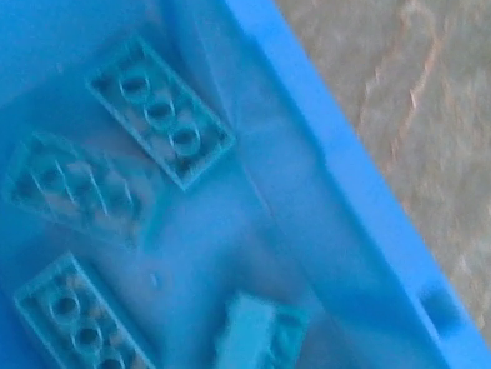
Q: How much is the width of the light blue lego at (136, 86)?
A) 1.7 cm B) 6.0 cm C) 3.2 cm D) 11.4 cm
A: C) 3.2 cm
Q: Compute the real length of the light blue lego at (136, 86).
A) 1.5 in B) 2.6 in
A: B) 2.6 in
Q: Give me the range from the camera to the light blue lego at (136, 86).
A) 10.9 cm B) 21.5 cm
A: B) 21.5 cm
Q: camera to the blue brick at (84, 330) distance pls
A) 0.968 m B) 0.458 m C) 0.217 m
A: C) 0.217 m
